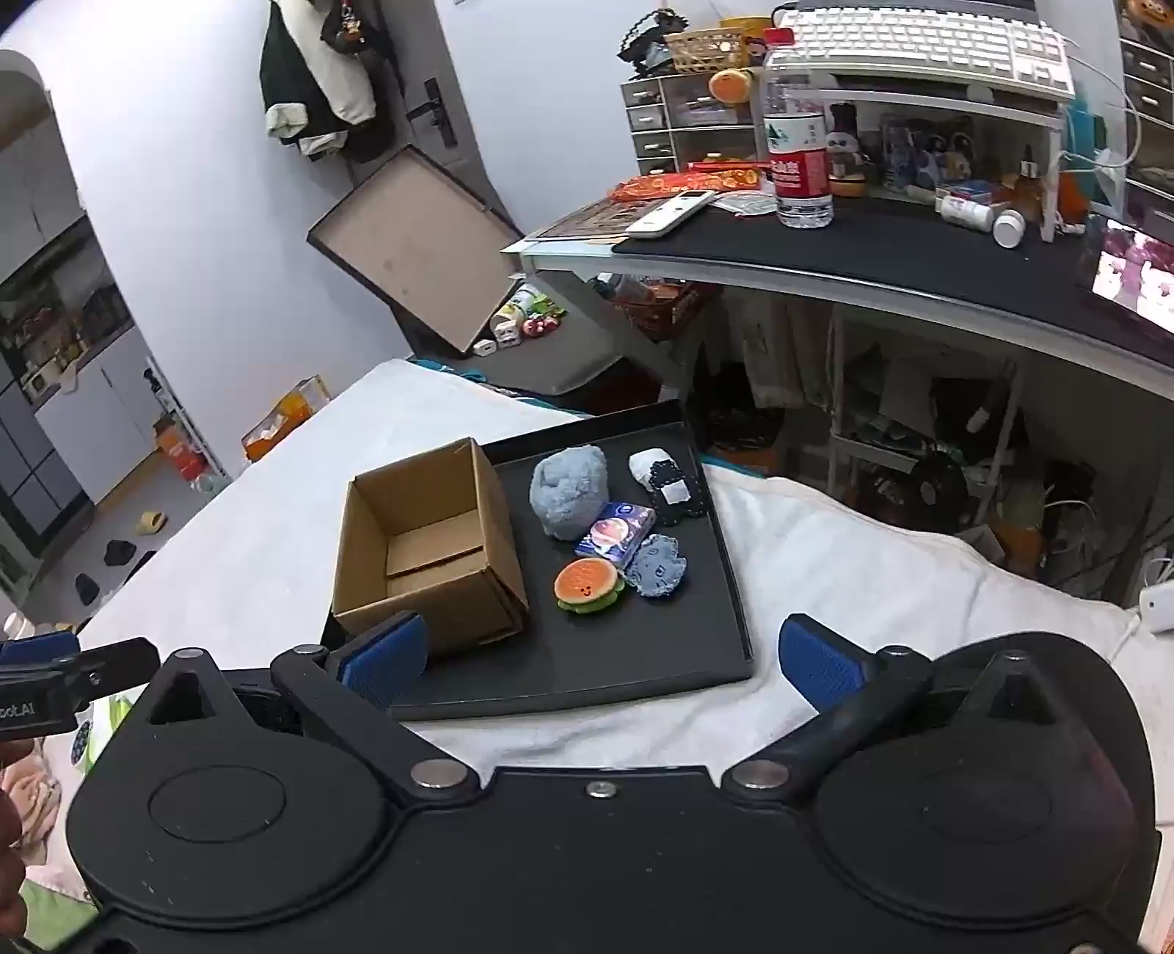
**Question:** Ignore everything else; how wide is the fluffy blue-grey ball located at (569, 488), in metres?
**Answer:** approx. 0.079 m

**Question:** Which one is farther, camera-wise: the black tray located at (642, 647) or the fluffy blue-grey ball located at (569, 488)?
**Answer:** the fluffy blue-grey ball

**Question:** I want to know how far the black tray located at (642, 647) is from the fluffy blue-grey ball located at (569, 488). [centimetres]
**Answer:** approx. 17.1 cm

